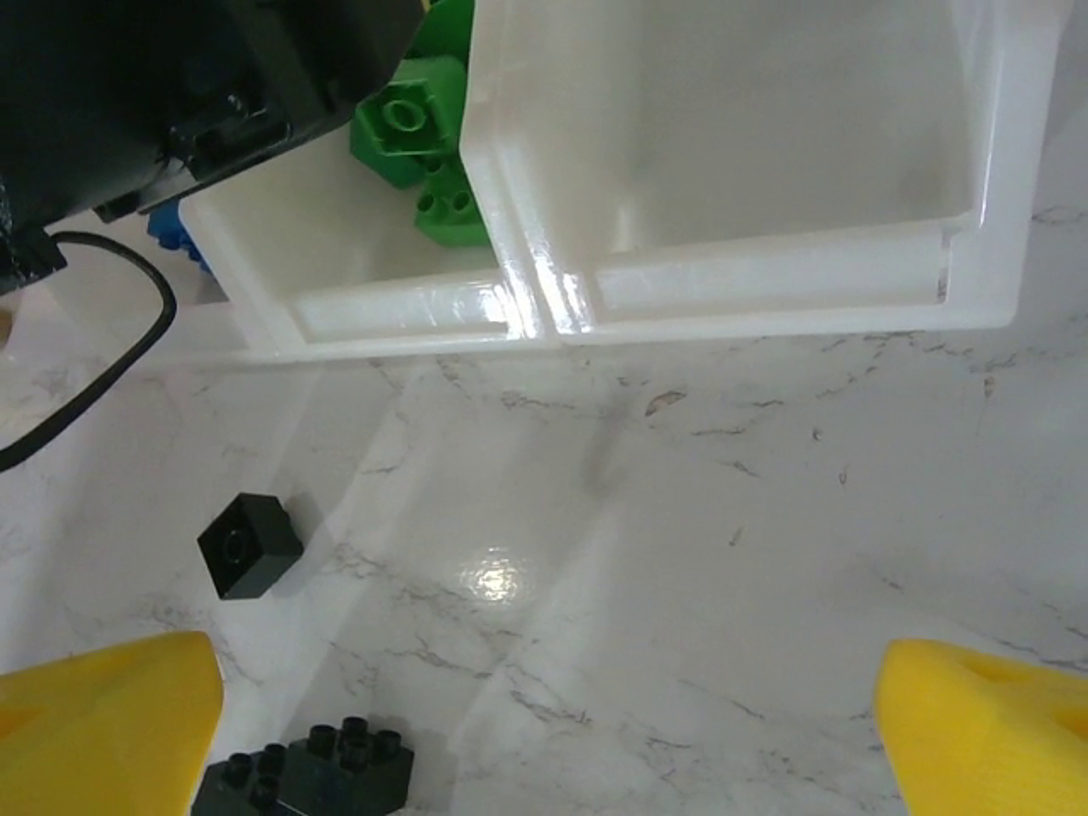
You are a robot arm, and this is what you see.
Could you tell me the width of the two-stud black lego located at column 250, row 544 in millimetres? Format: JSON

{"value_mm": 39}

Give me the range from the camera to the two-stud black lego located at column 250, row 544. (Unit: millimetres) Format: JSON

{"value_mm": 266}

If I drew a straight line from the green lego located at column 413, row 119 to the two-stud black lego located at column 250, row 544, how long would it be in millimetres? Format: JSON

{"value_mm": 174}

